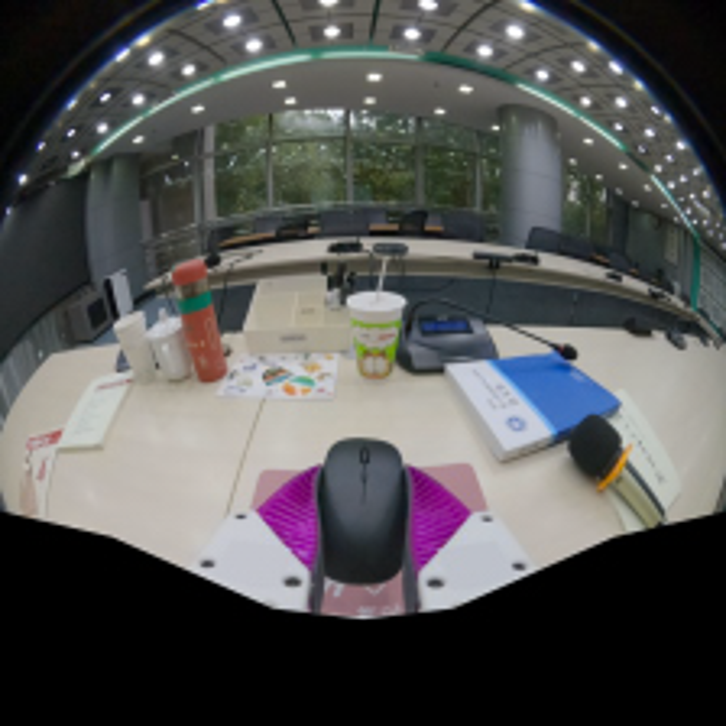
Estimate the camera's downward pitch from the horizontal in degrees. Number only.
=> 32
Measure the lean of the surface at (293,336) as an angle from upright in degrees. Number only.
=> 8
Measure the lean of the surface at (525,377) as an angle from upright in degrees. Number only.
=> 88
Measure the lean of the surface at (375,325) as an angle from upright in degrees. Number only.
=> 2
